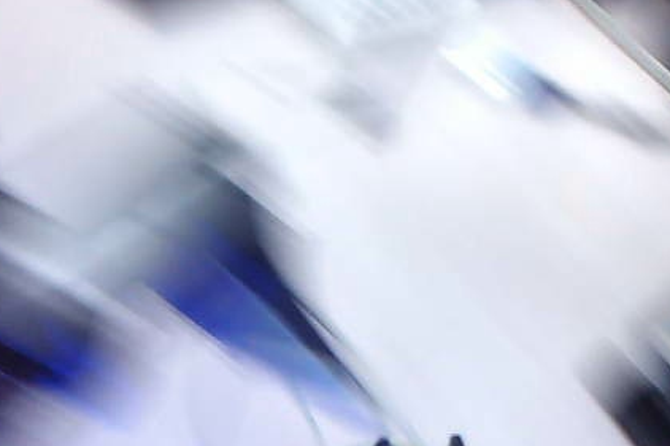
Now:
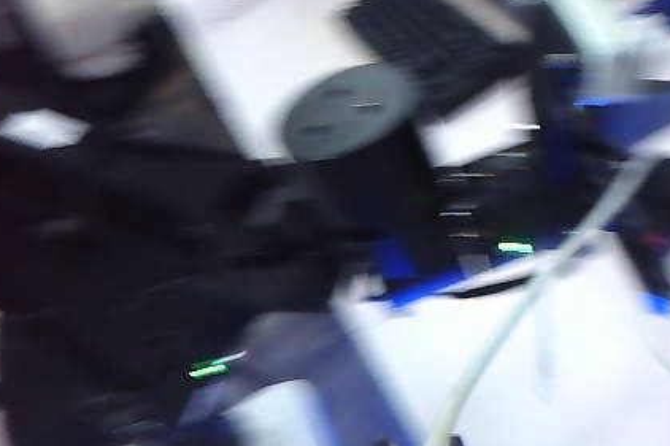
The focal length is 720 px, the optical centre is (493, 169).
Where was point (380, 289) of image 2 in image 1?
moved
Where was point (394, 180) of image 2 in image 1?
moved
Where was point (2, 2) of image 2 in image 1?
out of view
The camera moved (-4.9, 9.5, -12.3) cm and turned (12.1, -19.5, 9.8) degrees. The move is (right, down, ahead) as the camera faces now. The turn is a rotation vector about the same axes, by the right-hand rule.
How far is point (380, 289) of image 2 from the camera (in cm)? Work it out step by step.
Same point in image 1: it moved, so can't triangulate
Estimated depth ≈ 32.7 cm
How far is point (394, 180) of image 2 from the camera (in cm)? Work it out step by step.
Same point in image 1: it moved, so can't triangulate
Estimated depth ≈ 29.1 cm
